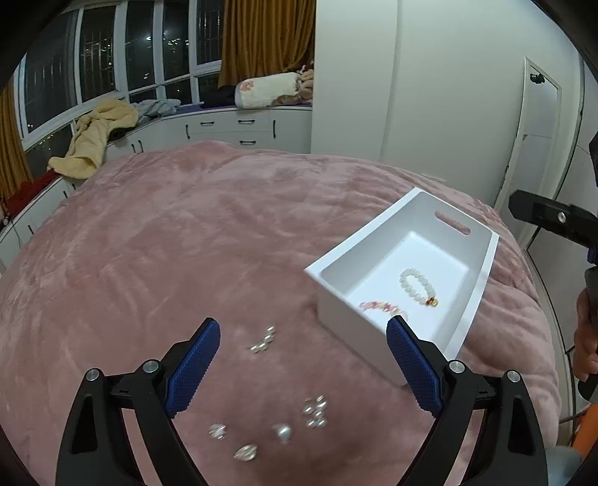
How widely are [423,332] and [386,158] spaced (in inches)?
45.07

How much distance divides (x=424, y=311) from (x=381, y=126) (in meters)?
1.016

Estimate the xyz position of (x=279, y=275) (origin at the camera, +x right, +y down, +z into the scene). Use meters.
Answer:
(-0.034, 0.028, 0.358)

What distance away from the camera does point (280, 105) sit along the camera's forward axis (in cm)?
128.8

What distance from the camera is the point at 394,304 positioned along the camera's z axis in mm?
321

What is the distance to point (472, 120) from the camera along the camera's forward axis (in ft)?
2.693

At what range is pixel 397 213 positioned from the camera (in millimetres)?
327

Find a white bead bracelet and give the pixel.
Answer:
[417,286]

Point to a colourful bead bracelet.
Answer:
(381,307)

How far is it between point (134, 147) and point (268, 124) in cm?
111.1

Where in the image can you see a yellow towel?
(97,138)

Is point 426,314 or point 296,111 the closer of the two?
point 426,314

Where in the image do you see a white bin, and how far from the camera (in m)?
[482, 276], 0.228 m

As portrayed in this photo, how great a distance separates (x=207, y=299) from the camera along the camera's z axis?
31.9cm

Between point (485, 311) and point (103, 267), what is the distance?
2.270 feet

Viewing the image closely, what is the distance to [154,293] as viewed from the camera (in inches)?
12.14

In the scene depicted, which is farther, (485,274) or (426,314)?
(426,314)

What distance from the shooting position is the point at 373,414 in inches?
8.33

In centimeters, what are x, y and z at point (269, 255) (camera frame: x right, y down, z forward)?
(-5.3, -0.4, 38.8)

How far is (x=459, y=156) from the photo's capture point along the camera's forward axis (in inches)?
39.34

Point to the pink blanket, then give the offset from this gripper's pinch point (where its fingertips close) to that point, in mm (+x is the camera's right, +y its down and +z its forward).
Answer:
(179, 239), offset (-230, -69, 261)

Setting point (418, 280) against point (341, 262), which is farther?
point (418, 280)
